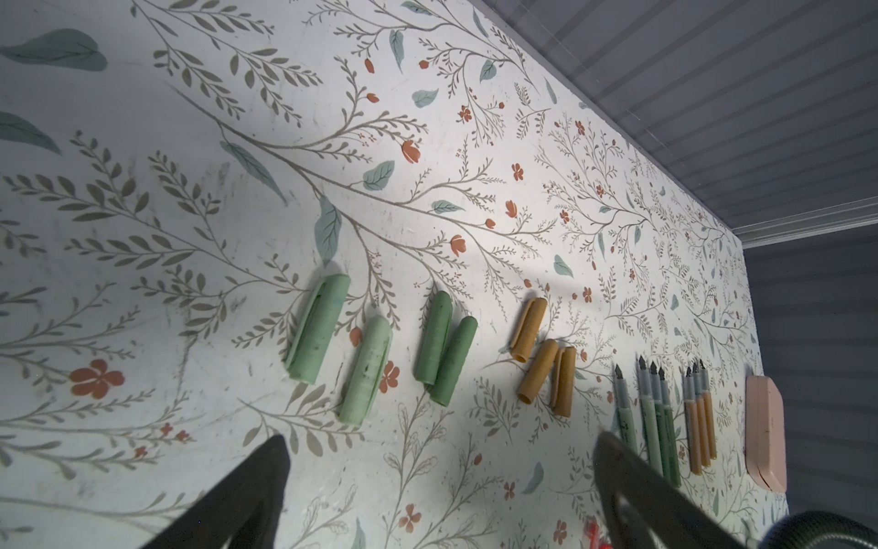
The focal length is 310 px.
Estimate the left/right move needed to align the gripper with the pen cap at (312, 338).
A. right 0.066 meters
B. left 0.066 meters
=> B
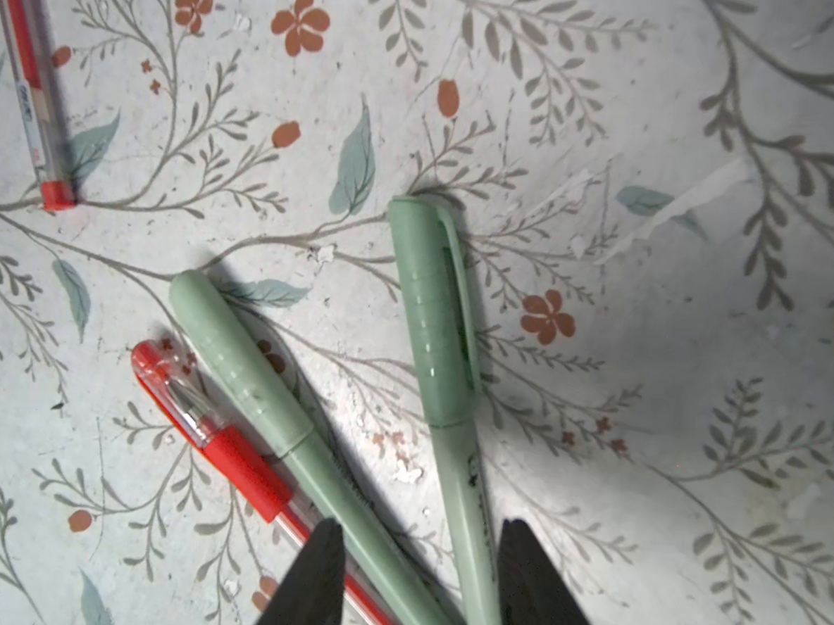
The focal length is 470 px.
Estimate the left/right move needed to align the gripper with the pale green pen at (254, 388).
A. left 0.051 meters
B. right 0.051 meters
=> A
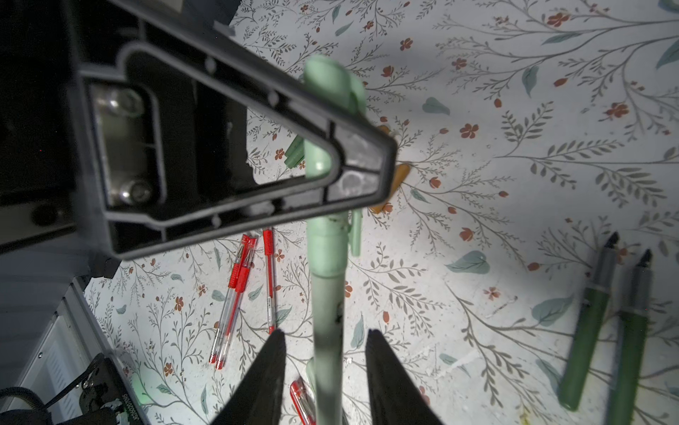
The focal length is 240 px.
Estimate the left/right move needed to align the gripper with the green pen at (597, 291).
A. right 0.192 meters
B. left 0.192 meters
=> A
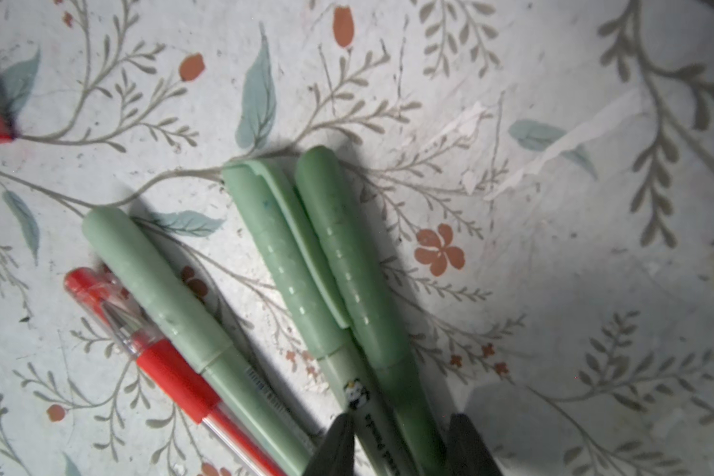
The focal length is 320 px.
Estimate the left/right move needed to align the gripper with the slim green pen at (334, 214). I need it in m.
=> Left 0.019 meters.
